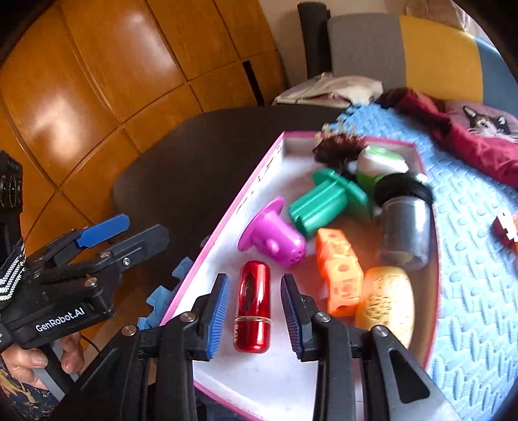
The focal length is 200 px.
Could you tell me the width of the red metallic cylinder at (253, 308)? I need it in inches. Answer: 0.9 inches
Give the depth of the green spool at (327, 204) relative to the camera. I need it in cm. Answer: 15.6 centimetres
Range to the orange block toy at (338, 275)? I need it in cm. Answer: 10.8 centimetres
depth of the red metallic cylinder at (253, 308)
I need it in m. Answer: 0.131 metres
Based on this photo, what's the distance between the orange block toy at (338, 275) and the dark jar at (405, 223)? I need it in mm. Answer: 64 millimetres
